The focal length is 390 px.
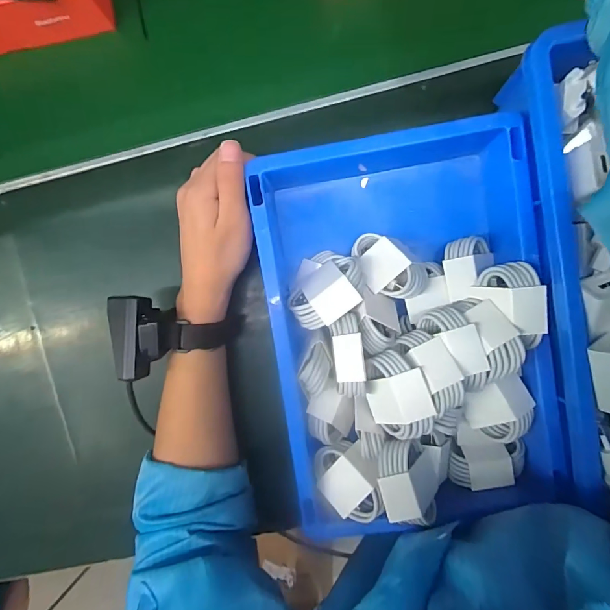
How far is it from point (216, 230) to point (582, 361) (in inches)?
10.96

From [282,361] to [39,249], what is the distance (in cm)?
26.9

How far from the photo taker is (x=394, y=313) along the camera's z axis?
32.3 centimetres

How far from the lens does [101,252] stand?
0.38m

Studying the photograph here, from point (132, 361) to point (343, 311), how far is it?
17.7 centimetres

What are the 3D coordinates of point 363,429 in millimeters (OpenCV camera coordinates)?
(47, 99, 308)

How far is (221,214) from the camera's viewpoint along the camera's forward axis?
30.2 cm

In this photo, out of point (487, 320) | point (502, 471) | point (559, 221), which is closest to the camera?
point (559, 221)

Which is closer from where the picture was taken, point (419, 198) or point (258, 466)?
point (419, 198)

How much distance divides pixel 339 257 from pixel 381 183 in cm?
8.0

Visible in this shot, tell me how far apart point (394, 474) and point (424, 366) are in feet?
0.27

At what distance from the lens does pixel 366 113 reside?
0.36 metres

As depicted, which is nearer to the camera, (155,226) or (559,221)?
(559,221)

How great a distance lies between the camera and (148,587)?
29.1 centimetres

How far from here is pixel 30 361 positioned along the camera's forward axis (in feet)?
1.27

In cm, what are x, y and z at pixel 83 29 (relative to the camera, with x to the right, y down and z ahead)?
(-20.8, -25.9, 36.5)

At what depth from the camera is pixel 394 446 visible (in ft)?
0.98

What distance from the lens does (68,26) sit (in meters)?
0.36

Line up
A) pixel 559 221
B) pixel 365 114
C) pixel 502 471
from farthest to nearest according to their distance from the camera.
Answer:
1. pixel 365 114
2. pixel 502 471
3. pixel 559 221

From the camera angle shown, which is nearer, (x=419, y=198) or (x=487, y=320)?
(x=487, y=320)

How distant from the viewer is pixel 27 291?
38.2cm

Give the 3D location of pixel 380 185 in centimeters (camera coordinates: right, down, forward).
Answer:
(6.8, -10.7, 34.7)

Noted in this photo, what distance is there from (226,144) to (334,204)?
0.356ft
